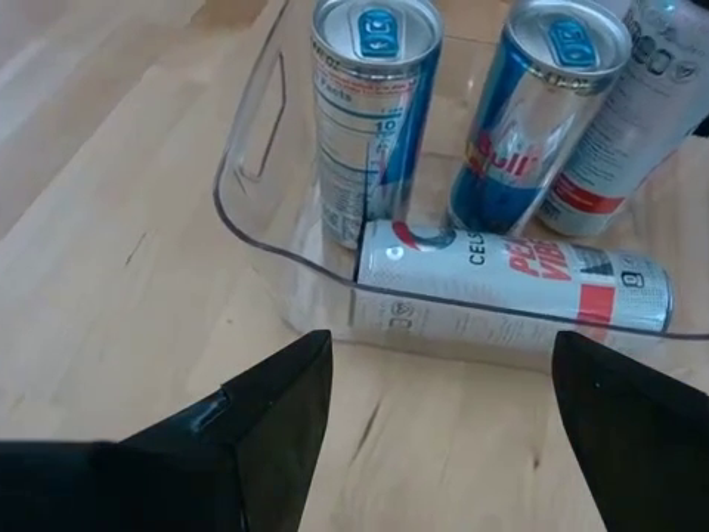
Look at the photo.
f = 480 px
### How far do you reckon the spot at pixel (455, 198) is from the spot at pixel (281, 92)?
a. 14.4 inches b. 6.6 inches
b. 6.6 inches

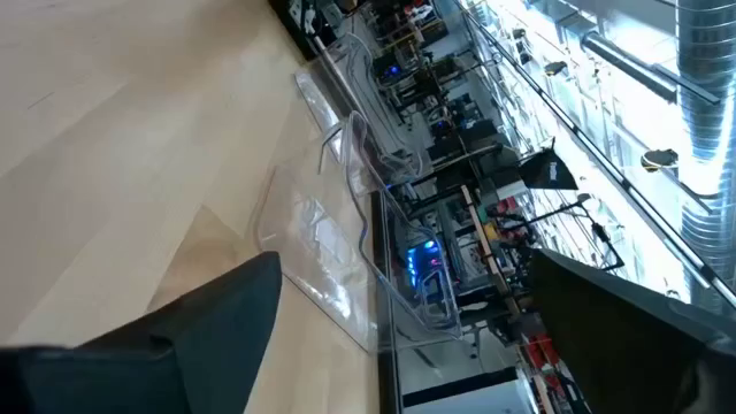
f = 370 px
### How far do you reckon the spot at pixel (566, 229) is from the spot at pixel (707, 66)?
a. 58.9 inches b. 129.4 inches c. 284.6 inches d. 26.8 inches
a. 58.9 inches

